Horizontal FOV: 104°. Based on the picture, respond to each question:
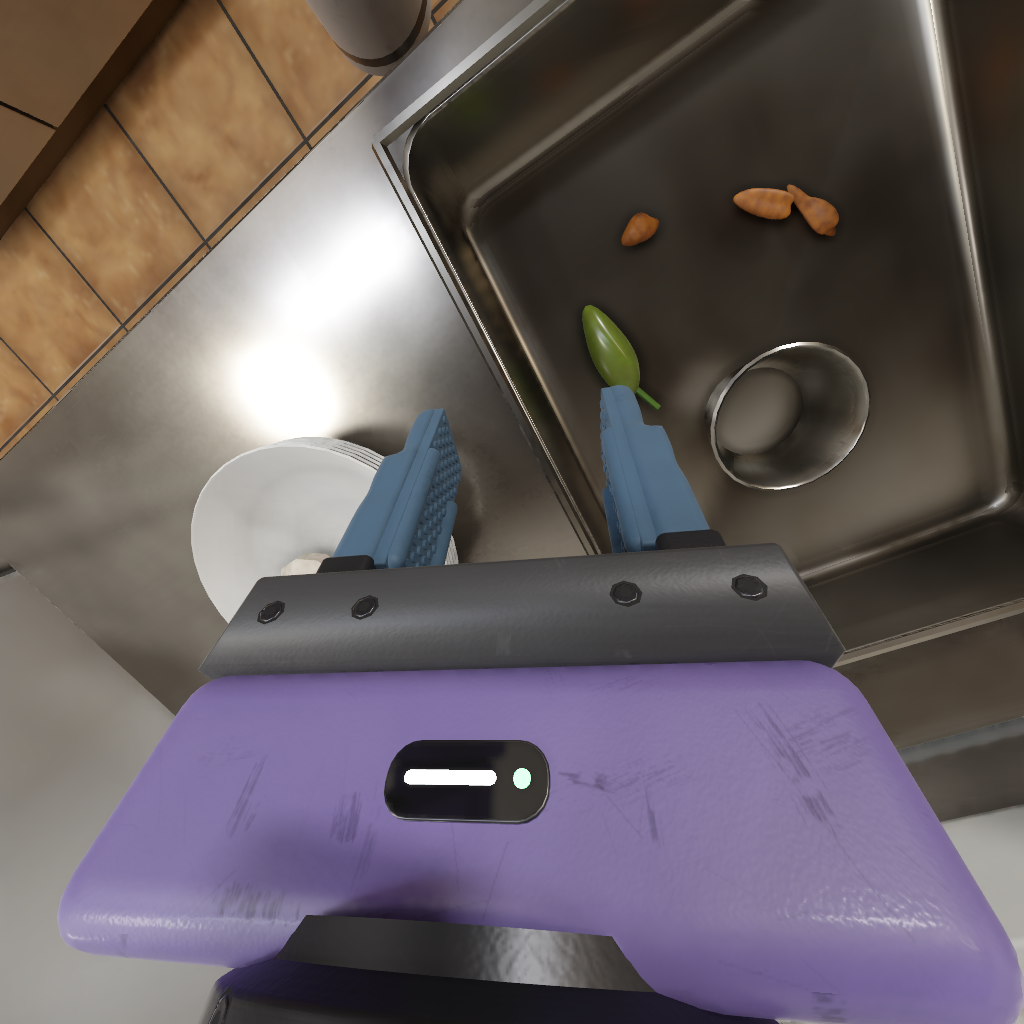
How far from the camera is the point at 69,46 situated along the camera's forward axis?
27.14 inches

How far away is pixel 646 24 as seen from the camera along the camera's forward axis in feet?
0.576

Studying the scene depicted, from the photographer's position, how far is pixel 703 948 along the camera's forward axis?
0.033 metres

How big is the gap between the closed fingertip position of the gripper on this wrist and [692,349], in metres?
0.158

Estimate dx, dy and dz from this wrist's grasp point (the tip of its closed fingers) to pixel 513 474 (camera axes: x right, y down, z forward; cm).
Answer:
(-0.4, 0.3, 13.8)

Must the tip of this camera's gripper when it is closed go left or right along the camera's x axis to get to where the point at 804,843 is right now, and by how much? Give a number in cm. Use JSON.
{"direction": "right", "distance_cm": 2.2}

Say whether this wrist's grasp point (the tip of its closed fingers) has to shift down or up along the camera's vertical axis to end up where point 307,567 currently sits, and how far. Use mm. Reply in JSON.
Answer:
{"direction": "down", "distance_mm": 69}

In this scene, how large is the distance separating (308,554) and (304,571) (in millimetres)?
17

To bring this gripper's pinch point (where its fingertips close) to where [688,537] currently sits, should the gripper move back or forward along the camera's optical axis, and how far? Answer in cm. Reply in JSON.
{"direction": "back", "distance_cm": 7.2}

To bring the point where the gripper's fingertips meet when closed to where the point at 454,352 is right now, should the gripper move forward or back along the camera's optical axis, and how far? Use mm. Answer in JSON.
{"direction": "forward", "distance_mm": 112}

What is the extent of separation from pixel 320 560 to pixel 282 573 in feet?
0.093

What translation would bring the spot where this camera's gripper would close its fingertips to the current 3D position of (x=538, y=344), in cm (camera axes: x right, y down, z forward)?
(1.2, -7.6, 10.2)

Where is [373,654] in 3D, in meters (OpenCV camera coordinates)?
(-0.021, 0.022, 0.060)

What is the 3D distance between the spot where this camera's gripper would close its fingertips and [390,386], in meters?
0.163

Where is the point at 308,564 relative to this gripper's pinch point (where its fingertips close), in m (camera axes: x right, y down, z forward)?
(-0.147, 0.067, 0.126)

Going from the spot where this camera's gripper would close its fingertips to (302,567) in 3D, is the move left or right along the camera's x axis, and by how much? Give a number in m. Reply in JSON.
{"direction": "left", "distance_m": 0.151}

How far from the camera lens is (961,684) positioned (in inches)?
12.32

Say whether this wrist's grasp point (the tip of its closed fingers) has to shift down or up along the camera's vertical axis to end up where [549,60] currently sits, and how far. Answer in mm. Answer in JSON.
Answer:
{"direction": "up", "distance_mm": 160}

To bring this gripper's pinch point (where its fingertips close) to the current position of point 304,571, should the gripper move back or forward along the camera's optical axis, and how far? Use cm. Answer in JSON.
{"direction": "forward", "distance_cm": 12.3}

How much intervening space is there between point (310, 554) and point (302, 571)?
0.056 feet
